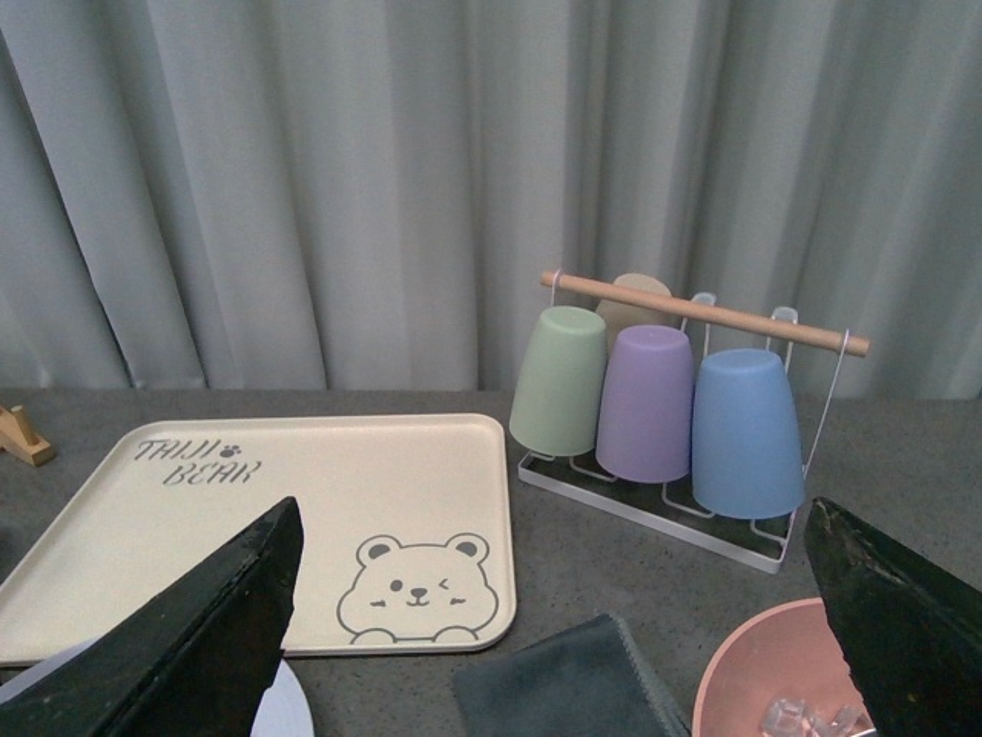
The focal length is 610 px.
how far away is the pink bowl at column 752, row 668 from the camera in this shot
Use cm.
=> 31 centimetres.
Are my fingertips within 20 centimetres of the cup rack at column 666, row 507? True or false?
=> False.
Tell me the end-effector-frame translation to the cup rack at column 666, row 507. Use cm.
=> 14 centimetres to the right, then 28 centimetres down, then 31 centimetres forward.
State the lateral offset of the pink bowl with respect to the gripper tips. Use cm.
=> 13 centimetres to the right.
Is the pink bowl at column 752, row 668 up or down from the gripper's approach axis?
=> Down.
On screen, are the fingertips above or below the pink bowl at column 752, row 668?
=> Above.
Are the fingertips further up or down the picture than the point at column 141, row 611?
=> Up.
